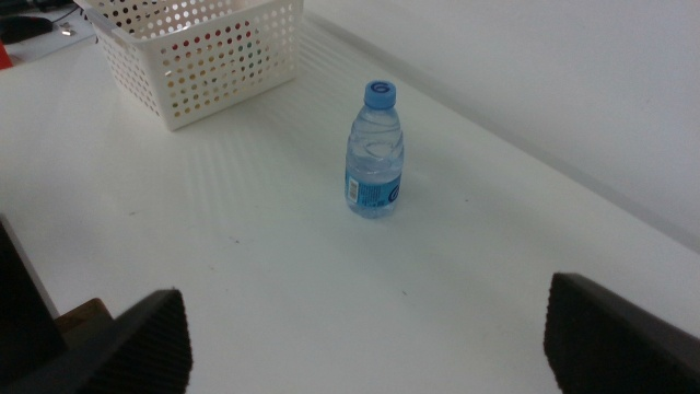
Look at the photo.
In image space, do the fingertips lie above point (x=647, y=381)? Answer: Yes.
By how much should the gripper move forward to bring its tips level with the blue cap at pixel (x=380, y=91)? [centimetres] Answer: Around 40.3 cm to go.
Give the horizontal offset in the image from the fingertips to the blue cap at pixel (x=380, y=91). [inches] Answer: 0.9 in to the right, more or less.
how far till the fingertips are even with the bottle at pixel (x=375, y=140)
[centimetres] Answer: About 40.5 cm, forward only.
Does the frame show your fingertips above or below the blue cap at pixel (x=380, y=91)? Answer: In the frame, the fingertips are below the blue cap at pixel (x=380, y=91).
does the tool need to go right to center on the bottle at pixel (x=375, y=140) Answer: Yes
